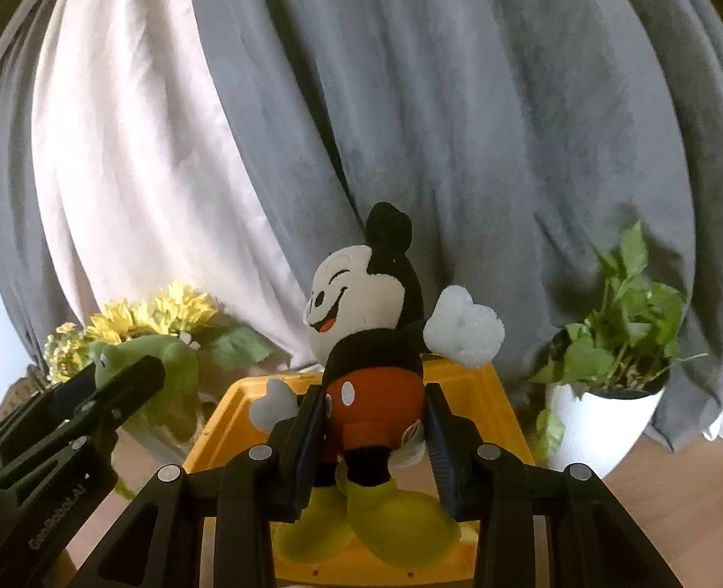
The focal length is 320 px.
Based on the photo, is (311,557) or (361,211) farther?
(361,211)

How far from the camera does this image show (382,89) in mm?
276

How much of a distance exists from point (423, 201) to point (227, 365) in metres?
0.305

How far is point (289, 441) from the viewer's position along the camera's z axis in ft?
0.264

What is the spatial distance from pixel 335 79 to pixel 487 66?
0.149 metres

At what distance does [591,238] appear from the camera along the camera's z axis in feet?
0.927

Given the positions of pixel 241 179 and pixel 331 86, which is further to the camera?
pixel 241 179

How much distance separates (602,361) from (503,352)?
6.73 inches

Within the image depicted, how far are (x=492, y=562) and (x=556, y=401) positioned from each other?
0.852 ft

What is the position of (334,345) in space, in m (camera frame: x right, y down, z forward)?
(-0.010, 0.020, 0.120)

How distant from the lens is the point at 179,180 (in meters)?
0.326

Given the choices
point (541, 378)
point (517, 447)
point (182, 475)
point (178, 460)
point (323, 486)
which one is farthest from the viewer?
point (178, 460)

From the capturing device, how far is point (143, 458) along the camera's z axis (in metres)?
0.400

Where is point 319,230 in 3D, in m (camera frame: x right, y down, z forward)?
(-0.045, -0.068, 0.334)

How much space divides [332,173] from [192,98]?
262mm

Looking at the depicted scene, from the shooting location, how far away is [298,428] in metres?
0.086

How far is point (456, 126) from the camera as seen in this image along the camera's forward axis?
0.248 m

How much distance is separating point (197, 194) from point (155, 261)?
0.460 ft

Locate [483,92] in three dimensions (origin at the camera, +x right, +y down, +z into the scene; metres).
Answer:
(0.104, -0.178, 0.221)

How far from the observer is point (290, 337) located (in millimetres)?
433

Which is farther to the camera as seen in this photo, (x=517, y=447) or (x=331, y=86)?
(x=331, y=86)

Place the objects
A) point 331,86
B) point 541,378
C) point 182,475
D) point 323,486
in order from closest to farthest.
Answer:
point 182,475, point 323,486, point 541,378, point 331,86

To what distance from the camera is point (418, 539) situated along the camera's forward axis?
70 mm
